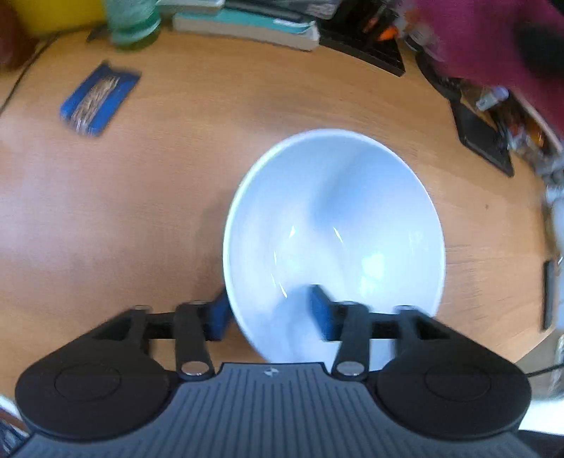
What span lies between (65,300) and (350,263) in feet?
0.69

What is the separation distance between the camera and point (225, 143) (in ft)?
0.64

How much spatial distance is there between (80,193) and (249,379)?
19.1cm

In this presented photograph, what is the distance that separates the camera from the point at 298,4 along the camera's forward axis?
0.624ft

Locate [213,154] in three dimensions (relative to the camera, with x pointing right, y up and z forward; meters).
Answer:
(-0.053, 0.057, 0.191)

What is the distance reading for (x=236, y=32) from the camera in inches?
8.07

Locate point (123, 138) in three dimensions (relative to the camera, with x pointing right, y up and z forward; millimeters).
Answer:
(-127, 72, 173)

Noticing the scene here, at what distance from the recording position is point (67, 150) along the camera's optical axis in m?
0.16

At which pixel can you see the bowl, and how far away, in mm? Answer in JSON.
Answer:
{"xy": [335, 226], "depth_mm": 170}

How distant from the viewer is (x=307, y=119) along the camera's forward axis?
213mm

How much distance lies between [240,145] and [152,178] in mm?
73

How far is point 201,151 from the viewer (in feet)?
0.62

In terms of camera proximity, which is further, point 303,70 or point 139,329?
point 303,70

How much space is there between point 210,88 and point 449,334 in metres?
0.24

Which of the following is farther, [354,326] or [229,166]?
[229,166]

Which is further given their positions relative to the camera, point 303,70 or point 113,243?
point 303,70

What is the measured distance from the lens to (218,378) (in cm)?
5.4

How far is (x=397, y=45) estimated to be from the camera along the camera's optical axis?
26.7cm
